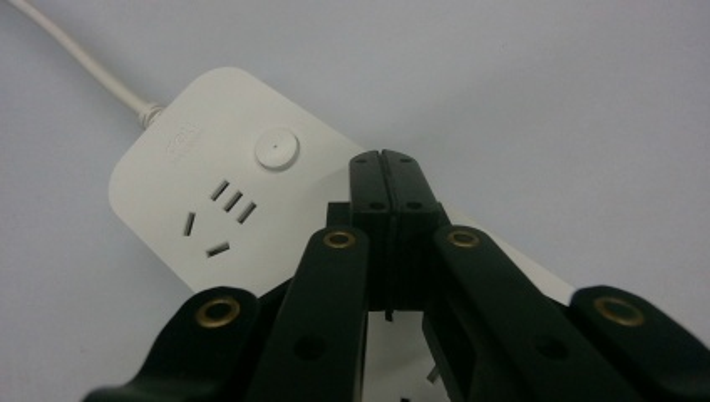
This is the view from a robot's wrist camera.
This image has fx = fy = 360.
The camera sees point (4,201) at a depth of 167 mm.
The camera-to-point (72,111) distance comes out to 178 mm.
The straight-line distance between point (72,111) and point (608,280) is 244 mm.
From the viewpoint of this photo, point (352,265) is 69 mm away.
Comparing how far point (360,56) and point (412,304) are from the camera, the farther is point (360,56).
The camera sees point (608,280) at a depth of 124 mm.
